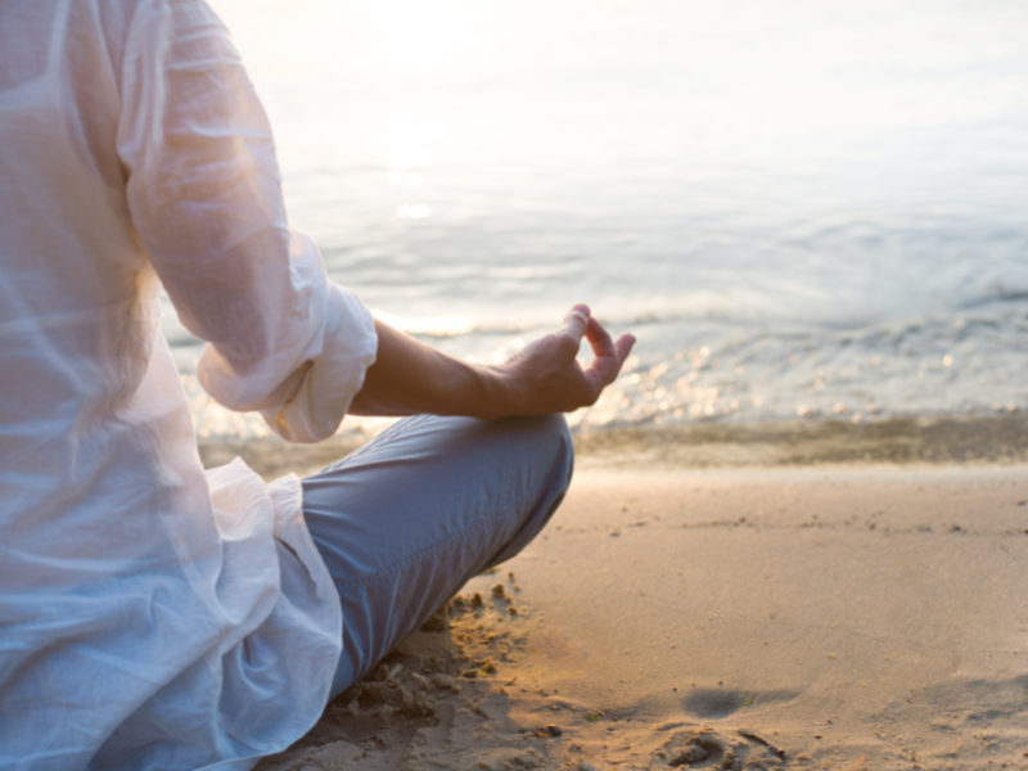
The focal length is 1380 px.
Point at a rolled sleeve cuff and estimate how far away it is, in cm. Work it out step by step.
Position in the image: (330, 373)
Endpoints: (297, 441), (363, 303)
Size in the image = √((363 - 297)² + (441 - 303)²) = 153 px
True size ≈ 16.0 cm
Distance = focal length × true size / size in the image = 1380 × 16.0 / 153 = 144.3 cm
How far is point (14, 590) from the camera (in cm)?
132.0
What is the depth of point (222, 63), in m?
1.287
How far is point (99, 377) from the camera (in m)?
1.330
